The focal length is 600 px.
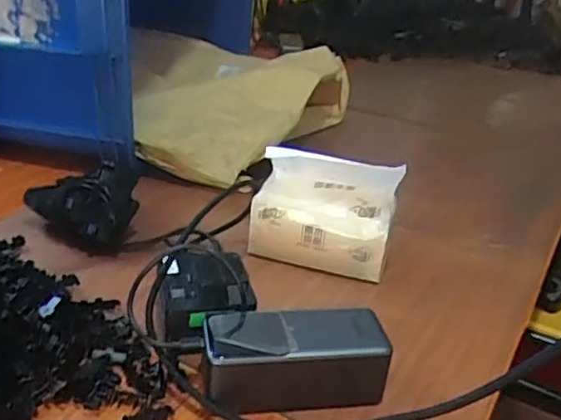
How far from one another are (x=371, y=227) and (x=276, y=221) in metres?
0.090

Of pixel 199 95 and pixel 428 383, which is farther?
pixel 199 95

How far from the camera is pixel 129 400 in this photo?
415mm

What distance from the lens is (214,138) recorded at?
0.749m

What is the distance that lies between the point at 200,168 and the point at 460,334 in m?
0.352

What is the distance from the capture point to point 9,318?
1.423 feet

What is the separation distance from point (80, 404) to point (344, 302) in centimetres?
25.9

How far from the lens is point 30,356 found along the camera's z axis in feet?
1.388

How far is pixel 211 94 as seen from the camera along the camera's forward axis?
78.9 cm

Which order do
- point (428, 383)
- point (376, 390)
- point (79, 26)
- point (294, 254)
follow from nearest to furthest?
point (376, 390) → point (428, 383) → point (294, 254) → point (79, 26)

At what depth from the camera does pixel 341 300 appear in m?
0.568

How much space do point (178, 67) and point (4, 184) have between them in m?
0.451

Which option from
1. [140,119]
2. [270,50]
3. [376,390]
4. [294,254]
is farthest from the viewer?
[270,50]

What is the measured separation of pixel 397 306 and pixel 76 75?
17.67 inches

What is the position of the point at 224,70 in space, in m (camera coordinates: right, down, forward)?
(-0.101, -0.255, 1.081)

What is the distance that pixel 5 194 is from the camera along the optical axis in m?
0.663

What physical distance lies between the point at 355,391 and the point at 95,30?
480 millimetres

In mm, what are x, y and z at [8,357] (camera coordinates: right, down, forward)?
(-193, 105, 415)

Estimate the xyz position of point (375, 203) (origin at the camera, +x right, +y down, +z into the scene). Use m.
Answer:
(0.091, -0.006, 0.580)

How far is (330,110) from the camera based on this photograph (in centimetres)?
99.5

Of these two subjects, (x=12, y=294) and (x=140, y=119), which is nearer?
(x=12, y=294)

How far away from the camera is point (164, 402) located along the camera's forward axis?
0.414 metres
